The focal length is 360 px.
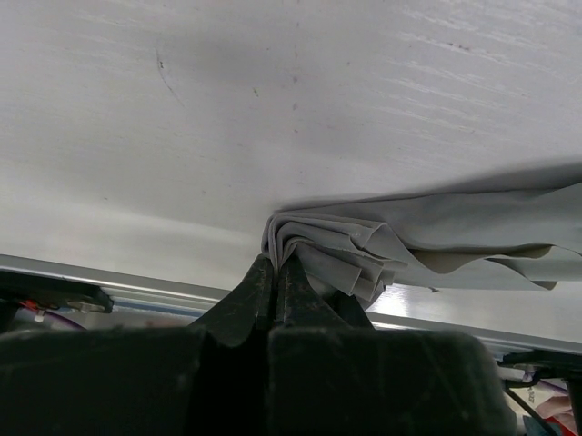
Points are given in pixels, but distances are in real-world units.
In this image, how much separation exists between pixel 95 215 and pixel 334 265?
109 millimetres

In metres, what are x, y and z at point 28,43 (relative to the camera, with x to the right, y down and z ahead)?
(-0.059, -0.040, 0.079)

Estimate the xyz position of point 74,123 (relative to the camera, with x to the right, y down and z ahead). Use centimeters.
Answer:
(-6.4, -2.9, 10.2)

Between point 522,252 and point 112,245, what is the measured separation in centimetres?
19.3

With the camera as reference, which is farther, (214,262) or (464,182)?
(214,262)

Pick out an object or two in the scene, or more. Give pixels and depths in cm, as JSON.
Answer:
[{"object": "grey underwear", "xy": [454, 222], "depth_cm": 11.8}]

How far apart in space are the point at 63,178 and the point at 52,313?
321mm

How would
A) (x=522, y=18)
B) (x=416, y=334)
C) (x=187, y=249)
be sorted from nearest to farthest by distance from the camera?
1. (x=416, y=334)
2. (x=522, y=18)
3. (x=187, y=249)

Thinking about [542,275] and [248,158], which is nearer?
[248,158]

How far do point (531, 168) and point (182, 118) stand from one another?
0.324 feet

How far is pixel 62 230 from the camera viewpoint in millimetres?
179

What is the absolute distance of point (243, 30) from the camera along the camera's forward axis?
71mm

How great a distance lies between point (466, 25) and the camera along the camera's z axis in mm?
66

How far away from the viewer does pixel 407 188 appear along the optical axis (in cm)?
11.6

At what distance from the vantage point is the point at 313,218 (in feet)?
0.433

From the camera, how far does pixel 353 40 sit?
71mm

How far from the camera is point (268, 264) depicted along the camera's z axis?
0.419 ft

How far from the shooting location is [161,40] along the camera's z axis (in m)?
0.075
